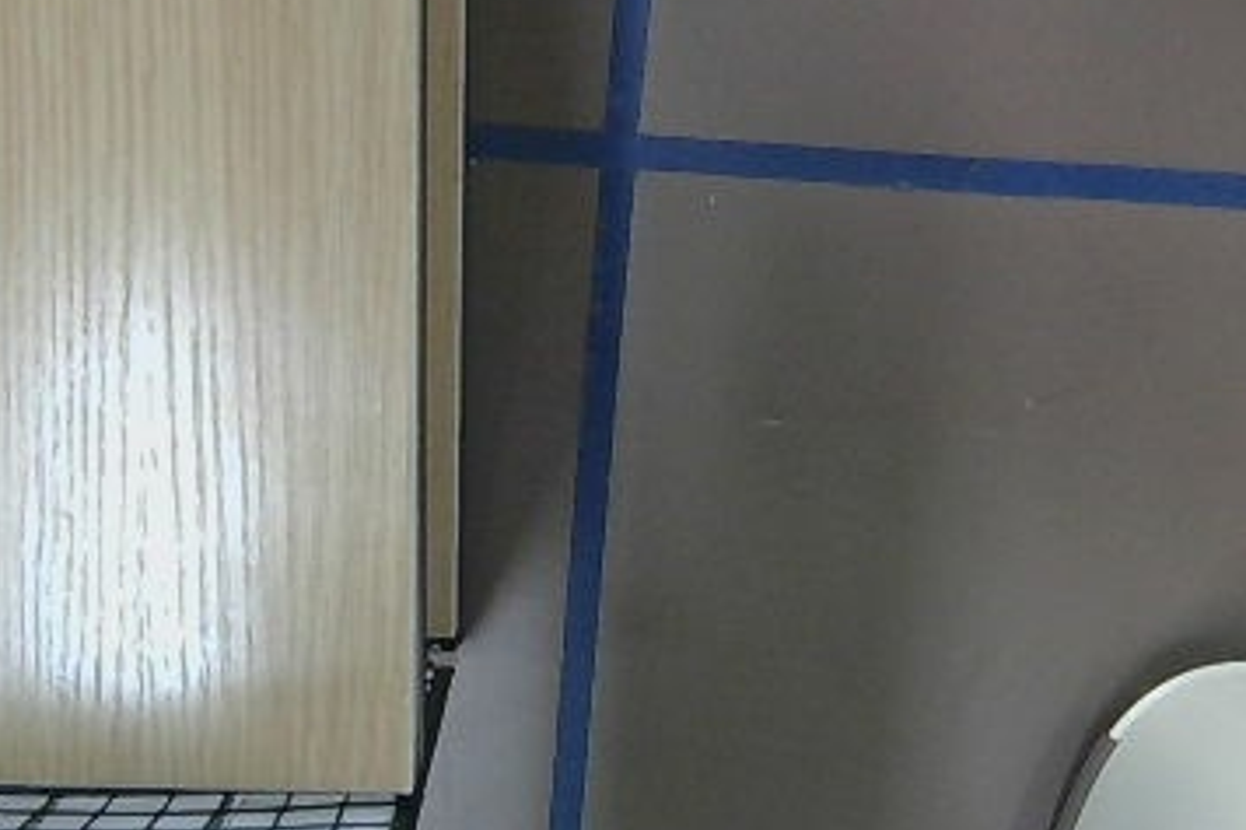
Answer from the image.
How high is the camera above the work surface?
~47.9 centimeters

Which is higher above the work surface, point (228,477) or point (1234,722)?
point (228,477)

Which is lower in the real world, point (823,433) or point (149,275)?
point (823,433)

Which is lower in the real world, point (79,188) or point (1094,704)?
point (1094,704)

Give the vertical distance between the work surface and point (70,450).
~8.3 centimeters

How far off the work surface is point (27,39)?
~8.2 centimeters

